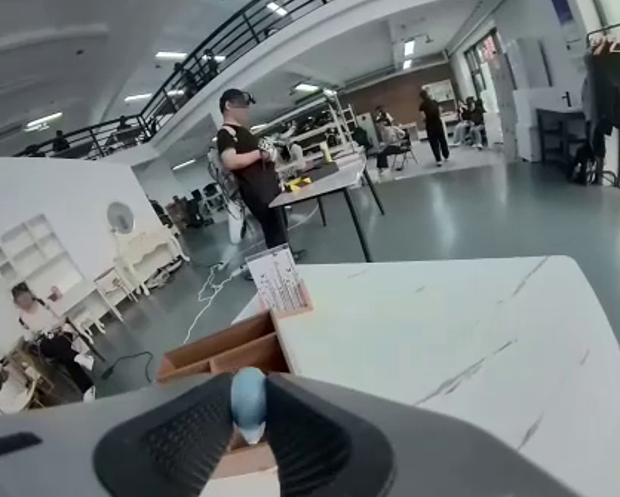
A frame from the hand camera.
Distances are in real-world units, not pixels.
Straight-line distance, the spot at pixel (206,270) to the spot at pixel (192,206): 13.1 feet.
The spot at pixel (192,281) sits 8.9 feet from the camera.
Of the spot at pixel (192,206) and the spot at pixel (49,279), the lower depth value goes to the spot at pixel (49,279).
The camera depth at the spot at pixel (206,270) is 9.4 feet.
